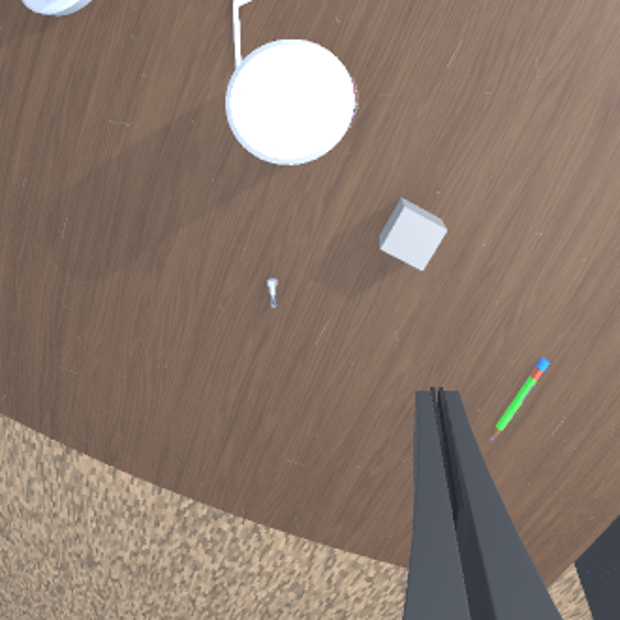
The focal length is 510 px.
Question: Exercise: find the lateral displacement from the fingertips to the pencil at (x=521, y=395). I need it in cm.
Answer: 12.3 centimetres to the right

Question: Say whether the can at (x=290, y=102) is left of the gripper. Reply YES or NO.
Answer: YES

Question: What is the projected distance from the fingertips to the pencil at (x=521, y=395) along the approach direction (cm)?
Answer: 29.8 centimetres

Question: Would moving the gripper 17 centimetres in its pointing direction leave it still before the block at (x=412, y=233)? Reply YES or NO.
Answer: YES

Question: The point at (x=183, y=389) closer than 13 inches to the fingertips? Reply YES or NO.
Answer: NO

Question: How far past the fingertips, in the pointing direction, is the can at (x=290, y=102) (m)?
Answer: 0.198 metres

